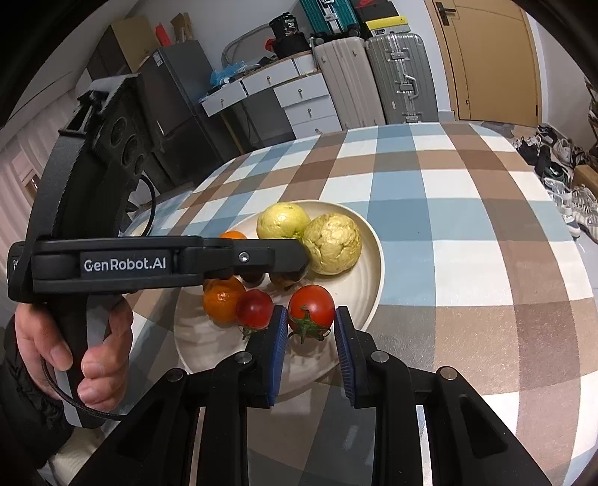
Prompt: Measure how far the surface at column 159, row 188 and the surface at column 488, row 349 are from each other.
Response: 3.266 m

Prompt: In this image, is the surface at column 279, row 64 over 0.63 m away from the camera?
Response: yep

Prompt: What distance is the bigger red tomato from the camera at? If it isn't there, say skip.
Response: 0.118 m

